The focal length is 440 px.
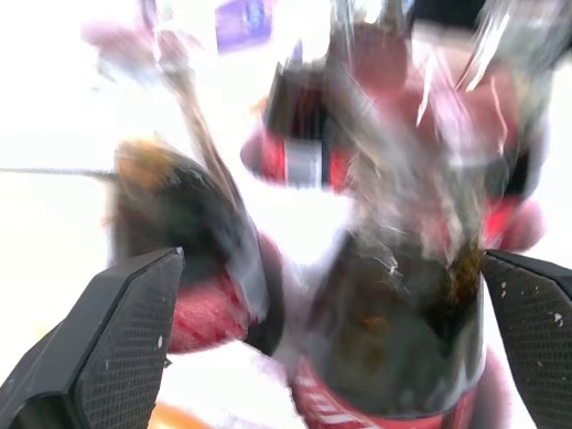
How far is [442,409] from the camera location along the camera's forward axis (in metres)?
0.10

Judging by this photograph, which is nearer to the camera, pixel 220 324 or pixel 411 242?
pixel 411 242

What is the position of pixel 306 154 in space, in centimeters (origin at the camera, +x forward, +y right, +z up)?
(19.0, 0.9, 2.6)

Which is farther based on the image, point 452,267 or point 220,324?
point 220,324

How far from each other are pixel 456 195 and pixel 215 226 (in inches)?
2.54

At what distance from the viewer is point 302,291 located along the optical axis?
15.0 cm

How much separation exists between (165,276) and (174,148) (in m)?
0.04

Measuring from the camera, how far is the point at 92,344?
0.204 ft

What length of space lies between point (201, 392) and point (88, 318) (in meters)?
0.06

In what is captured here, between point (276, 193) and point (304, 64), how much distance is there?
0.05 m

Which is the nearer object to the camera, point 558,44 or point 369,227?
point 369,227

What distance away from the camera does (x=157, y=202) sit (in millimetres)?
115

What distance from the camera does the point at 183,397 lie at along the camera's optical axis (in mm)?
117

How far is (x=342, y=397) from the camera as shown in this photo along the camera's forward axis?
0.11 meters

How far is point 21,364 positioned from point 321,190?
142 mm

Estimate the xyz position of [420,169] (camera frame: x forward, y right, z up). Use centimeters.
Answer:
(8.8, 2.7, 0.9)

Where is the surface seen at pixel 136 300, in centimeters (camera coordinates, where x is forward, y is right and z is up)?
(7.4, -2.6, -1.5)

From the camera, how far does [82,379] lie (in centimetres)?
5.7

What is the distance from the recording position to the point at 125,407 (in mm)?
68

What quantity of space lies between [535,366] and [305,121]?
131 millimetres

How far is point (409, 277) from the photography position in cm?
9.5
